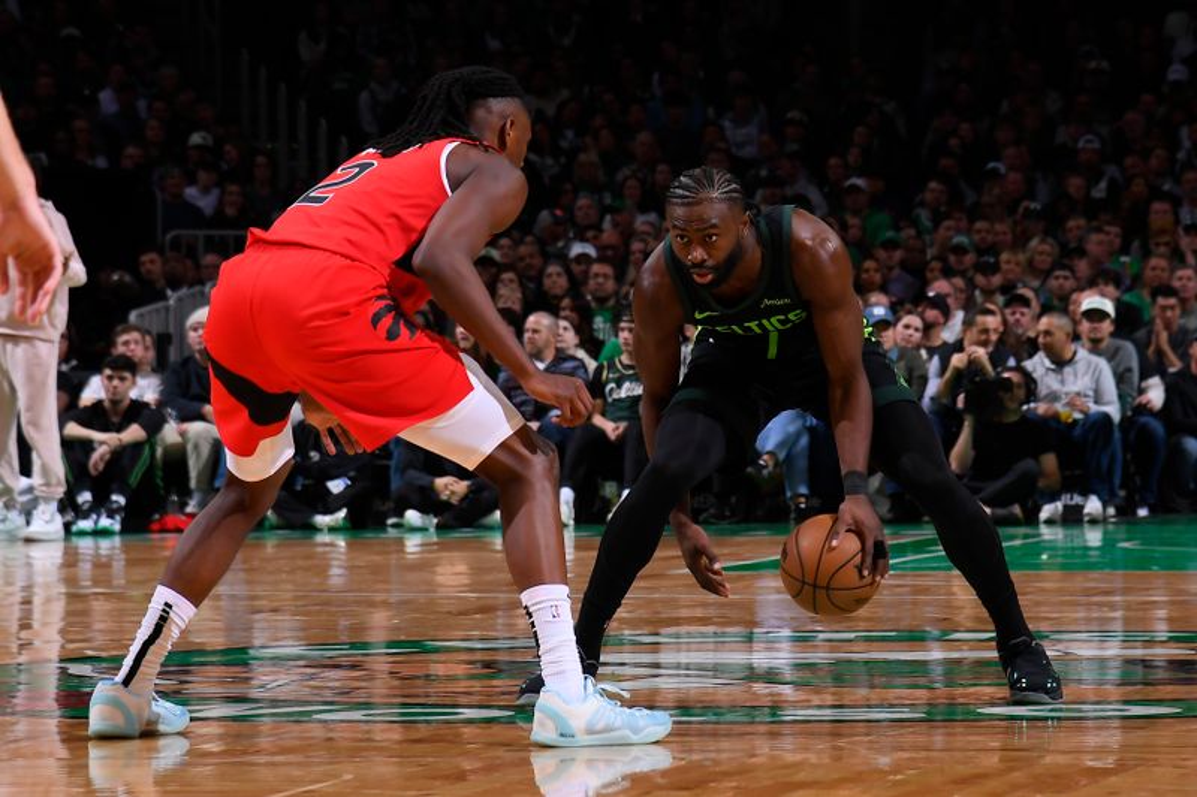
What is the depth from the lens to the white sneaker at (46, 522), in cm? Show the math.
Edge pixels: (43, 498), (43, 541)
Real size across the view ≈ 23.9 cm
Size in pixels = 541 - 498 = 43 px
Focal length ≈ 3330 px
Distance from the camera = focal length · real size / size in pixels = 3330 · 23.9 / 43 = 1850.9 cm
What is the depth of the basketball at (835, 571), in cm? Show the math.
Edge pixels: (802, 522), (849, 614)
Real size across the view ≈ 25.1 cm
Size in pixels = √((849 - 802)² + (614 - 522)²) = 103 px
Distance from the camera = focal length · real size / size in pixels = 3330 · 25.1 / 103 = 811.5 cm
